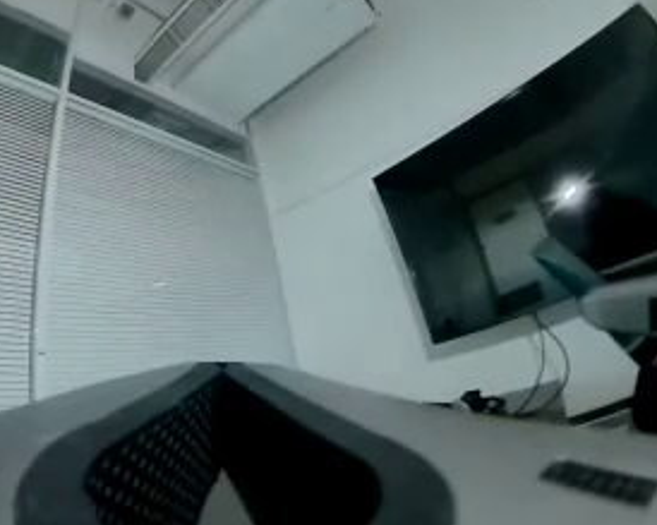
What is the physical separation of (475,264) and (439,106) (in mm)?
785

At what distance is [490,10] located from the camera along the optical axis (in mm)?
1521

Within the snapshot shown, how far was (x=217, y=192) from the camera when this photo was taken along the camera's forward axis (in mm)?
1798

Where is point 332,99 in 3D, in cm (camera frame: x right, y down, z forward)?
(5.3, -92.7, 197.6)

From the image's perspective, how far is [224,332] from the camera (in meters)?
1.56

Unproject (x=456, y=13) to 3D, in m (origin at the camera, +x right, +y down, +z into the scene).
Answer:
(0.728, -1.210, 1.607)

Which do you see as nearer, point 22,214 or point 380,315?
point 22,214

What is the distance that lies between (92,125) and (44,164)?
1.040 ft

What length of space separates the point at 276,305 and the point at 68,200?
3.852 ft

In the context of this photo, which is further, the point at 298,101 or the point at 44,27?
the point at 298,101

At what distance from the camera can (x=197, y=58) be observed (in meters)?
1.61

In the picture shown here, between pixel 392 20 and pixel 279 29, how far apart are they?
2.238ft

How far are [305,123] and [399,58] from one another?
64.7cm

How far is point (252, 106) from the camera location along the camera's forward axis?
2036 mm

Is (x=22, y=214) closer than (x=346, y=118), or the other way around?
(x=22, y=214)

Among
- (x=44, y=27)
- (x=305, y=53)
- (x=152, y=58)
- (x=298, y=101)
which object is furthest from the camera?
(x=298, y=101)

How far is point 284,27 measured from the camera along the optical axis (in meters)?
1.55

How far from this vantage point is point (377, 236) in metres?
1.78

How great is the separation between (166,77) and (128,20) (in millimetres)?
454

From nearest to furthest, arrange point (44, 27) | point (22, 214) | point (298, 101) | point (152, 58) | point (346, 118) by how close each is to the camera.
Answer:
point (22, 214), point (44, 27), point (152, 58), point (346, 118), point (298, 101)

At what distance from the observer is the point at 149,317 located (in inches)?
49.16

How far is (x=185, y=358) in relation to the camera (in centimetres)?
134.2

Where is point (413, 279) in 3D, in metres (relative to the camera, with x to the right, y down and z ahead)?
(0.334, 0.069, 1.490)
